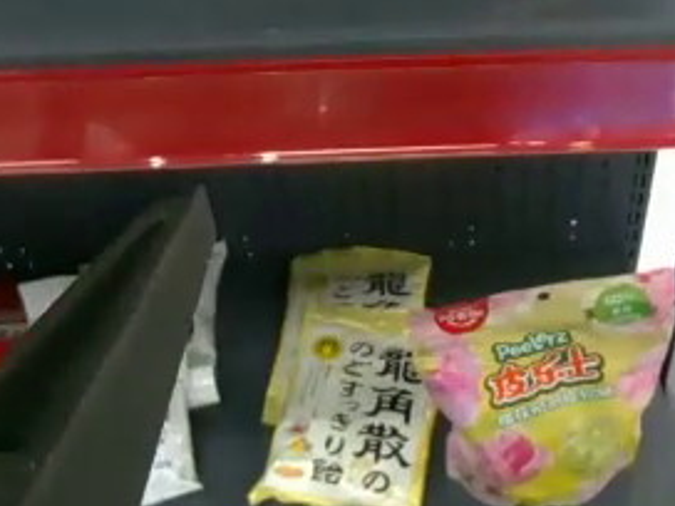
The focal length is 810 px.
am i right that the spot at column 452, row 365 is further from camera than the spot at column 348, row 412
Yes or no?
no
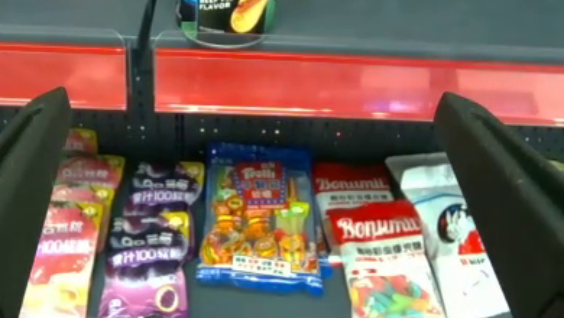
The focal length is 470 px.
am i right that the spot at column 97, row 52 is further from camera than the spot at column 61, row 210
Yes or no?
no
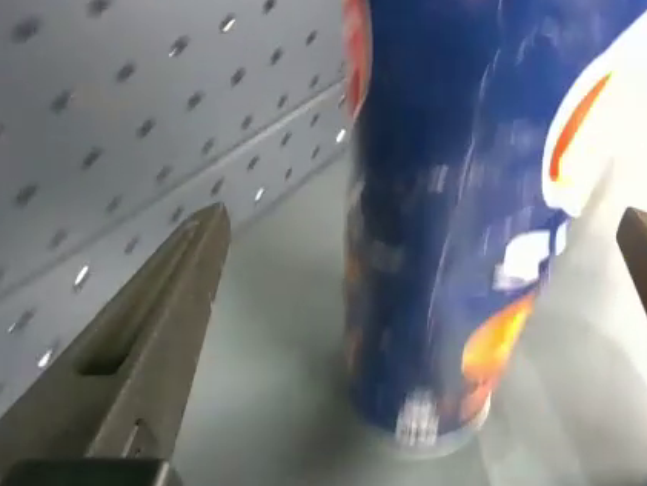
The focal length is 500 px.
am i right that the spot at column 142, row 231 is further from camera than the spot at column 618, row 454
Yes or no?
yes
